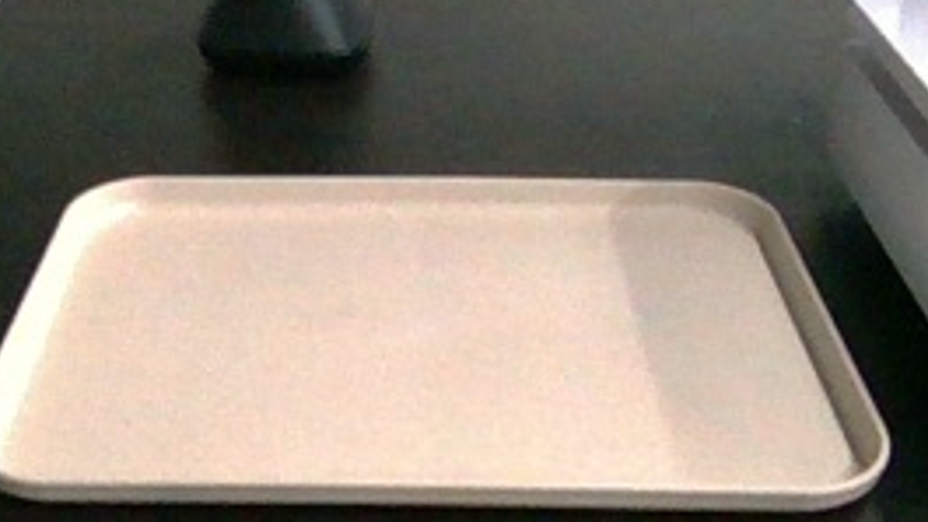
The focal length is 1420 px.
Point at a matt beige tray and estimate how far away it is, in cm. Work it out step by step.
Pixel: (225, 338)
Opposite edges: (9, 335), (843, 348)
Size in pixels = √((843 − 9)² + (348 − 335)²) = 834 px
Physical size ≈ 29.9 cm
Depth = focal length × physical size ÷ size in pixels = 1420 × 29.9 ÷ 834 = 50.9 cm
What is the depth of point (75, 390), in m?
0.499
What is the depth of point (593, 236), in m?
0.592
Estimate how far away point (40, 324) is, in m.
0.531
